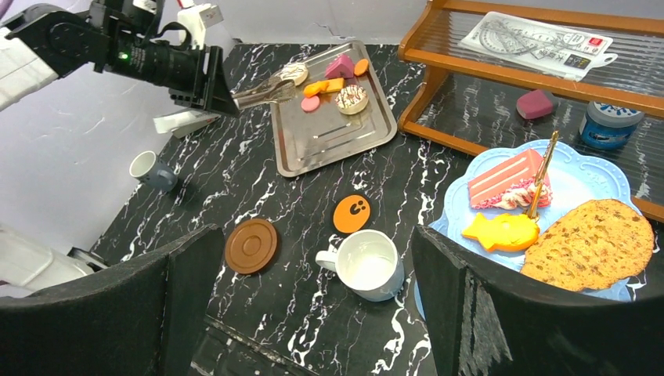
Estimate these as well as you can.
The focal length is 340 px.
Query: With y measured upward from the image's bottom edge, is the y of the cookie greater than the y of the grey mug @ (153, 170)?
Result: no
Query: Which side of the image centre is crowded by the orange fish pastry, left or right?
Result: right
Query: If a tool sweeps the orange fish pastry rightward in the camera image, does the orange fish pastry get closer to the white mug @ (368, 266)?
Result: no
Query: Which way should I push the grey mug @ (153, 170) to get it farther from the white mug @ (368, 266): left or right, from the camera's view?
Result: left
